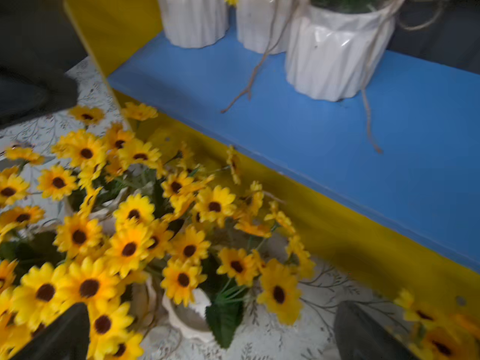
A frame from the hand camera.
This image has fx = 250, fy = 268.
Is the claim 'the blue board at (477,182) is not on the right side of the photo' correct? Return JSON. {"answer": "no"}
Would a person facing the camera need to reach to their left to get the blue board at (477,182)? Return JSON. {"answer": "yes"}
